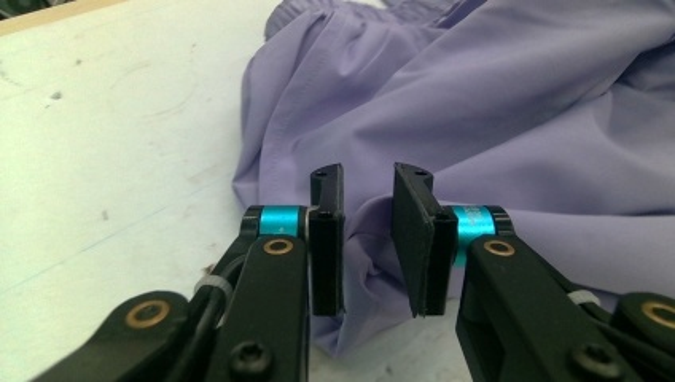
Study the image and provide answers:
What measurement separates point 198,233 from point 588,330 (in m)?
0.135

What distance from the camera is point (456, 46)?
0.558ft

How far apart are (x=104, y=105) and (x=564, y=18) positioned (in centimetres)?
24.4

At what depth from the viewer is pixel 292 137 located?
0.162 meters

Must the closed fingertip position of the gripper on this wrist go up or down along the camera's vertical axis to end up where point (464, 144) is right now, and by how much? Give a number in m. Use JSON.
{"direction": "up", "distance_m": 0.029}

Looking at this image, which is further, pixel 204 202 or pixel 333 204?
pixel 204 202

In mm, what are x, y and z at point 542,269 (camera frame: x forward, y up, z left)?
(66, -15, -39)

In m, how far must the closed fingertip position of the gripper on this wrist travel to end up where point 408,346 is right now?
0.049

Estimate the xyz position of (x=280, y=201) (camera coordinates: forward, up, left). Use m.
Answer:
(0.139, -0.004, 0.023)

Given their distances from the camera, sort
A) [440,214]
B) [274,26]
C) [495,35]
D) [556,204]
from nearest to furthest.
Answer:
[440,214] → [556,204] → [495,35] → [274,26]

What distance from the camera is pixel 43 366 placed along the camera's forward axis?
0.116 m

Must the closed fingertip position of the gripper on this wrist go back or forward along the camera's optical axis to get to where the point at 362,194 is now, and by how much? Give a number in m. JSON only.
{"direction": "forward", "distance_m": 0.019}

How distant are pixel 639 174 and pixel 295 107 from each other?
14.0 centimetres

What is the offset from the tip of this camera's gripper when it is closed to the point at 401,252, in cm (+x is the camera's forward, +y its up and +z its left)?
(-1.4, -1.0, -0.9)

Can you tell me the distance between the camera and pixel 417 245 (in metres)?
0.085

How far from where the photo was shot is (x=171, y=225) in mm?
148

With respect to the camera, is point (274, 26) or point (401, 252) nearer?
point (401, 252)

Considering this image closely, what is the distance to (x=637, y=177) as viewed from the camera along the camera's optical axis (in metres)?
0.126

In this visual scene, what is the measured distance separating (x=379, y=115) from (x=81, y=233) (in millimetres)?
136

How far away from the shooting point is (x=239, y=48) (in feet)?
0.740

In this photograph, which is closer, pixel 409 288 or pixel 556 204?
pixel 409 288

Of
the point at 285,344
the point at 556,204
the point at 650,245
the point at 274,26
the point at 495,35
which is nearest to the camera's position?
the point at 285,344

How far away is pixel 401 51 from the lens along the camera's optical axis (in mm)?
180

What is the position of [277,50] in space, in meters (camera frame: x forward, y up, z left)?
(0.172, 0.070, 0.030)

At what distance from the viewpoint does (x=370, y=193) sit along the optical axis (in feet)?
0.440

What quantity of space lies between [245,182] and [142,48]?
0.145m

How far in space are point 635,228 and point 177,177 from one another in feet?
0.595
